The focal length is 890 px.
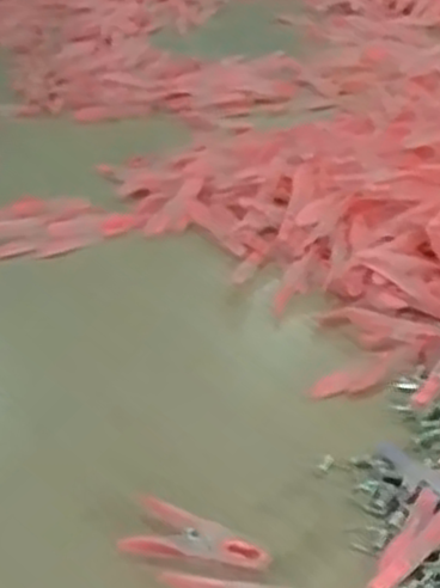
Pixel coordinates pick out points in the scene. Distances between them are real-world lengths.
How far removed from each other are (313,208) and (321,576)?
30.7 centimetres

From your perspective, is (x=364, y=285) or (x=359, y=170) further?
(x=359, y=170)

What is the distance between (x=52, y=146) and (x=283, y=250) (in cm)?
30.0

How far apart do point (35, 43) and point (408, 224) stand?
0.541 metres

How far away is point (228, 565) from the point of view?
0.461 metres

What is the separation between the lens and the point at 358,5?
111.0 centimetres

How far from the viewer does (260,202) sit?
2.308 feet

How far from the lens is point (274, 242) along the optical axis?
0.686m

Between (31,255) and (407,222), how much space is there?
0.923 feet

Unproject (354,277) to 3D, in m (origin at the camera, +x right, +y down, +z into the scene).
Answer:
(0.093, -0.010, 0.630)

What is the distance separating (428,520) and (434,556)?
0.064 feet

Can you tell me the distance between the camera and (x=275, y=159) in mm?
736

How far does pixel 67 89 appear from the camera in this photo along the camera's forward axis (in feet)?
3.011

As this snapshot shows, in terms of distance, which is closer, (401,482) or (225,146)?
(401,482)

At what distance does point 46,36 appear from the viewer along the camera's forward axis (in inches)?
39.84

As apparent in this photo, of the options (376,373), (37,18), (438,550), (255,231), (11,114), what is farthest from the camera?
(37,18)

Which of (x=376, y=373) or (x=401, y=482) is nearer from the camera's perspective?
(x=401, y=482)

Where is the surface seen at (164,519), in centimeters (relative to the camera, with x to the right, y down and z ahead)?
(-3.0, 12.2, 47.4)

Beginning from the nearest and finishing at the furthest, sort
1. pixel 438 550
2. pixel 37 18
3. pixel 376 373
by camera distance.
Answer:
pixel 438 550, pixel 376 373, pixel 37 18

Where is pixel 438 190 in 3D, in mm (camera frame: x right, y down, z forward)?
(156, -73, 660)

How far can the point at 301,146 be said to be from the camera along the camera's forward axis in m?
0.748

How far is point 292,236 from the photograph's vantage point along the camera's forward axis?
673 millimetres

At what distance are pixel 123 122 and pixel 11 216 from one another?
0.210 metres
